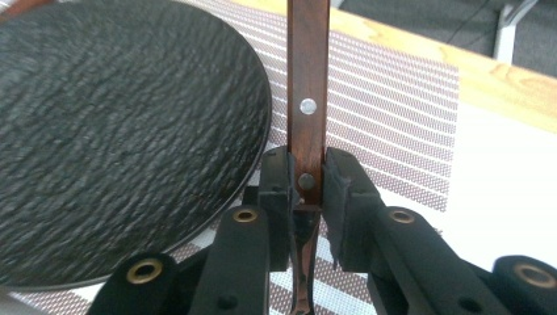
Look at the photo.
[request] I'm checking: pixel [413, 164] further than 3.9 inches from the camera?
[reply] Yes
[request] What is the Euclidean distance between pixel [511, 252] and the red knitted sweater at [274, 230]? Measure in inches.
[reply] This image doesn't seem to have a red knitted sweater in it.
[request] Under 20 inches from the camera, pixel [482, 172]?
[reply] Yes
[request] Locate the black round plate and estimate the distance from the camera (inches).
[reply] [118, 131], 7.1 inches
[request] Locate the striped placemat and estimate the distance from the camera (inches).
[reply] [394, 118], 8.3 inches
